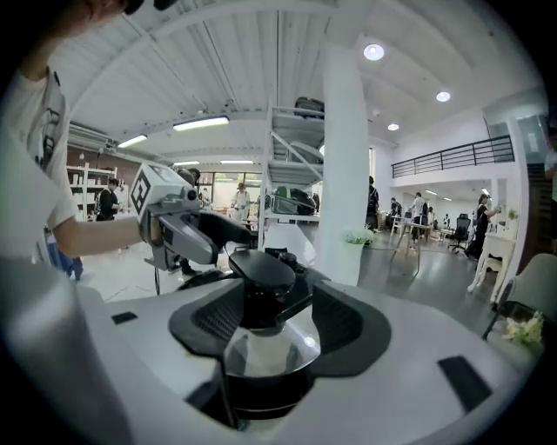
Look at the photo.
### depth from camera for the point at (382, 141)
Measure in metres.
4.591 metres.

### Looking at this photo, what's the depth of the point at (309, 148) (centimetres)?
107.3 centimetres.

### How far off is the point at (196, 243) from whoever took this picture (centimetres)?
12.1 centimetres.

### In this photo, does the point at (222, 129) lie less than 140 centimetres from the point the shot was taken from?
No.

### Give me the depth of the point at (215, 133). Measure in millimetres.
3022 millimetres.

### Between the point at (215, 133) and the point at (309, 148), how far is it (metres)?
3.246 metres.

